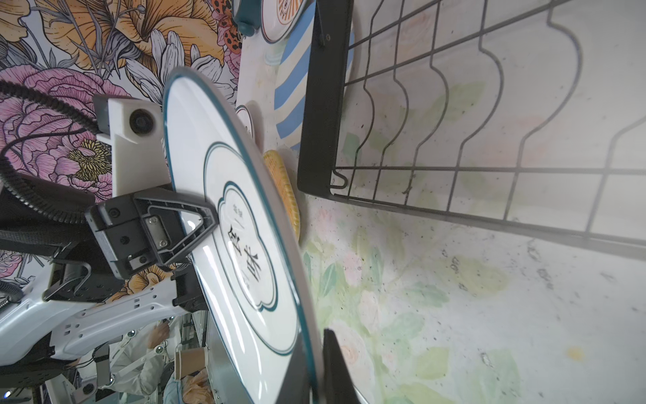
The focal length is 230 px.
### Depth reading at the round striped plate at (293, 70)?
0.391 m

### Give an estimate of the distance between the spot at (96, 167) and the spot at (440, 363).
0.767 m

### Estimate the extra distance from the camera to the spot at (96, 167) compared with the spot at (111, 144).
0.354 m

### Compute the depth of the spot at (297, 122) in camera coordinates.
0.381 m

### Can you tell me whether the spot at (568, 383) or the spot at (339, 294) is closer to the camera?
the spot at (568, 383)

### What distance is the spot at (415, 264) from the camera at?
0.223 m

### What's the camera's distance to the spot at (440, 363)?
0.203 m

